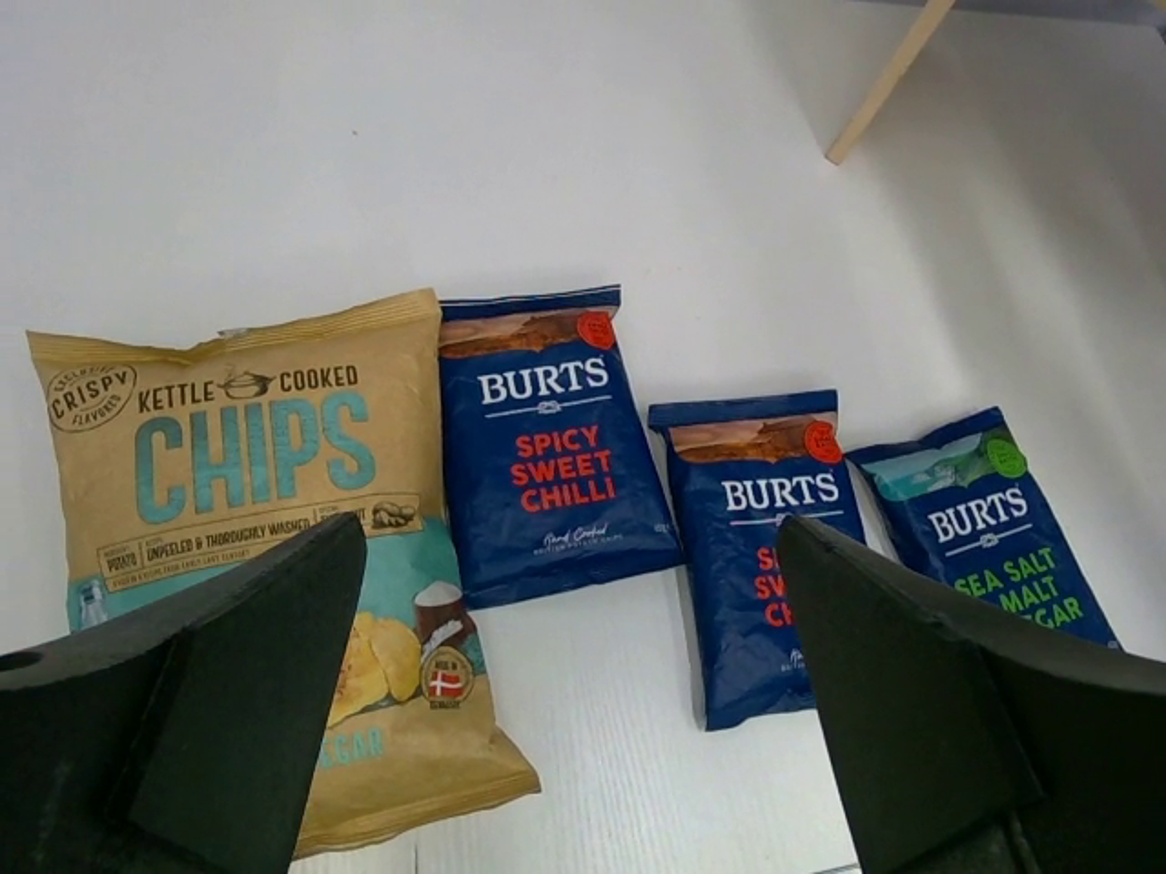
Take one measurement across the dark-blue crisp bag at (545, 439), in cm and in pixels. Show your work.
Physical size ≈ 18.5 cm
Edges: (517, 297), (575, 586)
Size in the image = √((575 - 517)² + (586 - 297)²) = 295 px
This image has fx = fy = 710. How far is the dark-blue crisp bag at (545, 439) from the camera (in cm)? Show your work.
Distance from the camera = focal length · physical size / size in the image = 710 · 18.5 / 295 = 44.5 cm
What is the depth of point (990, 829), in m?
0.076
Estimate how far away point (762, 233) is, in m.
0.547
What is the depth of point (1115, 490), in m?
0.518
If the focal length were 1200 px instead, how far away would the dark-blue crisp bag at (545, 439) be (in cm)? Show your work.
Distance from the camera = focal length · physical size / size in the image = 1200 · 18.5 / 295 = 75.3 cm
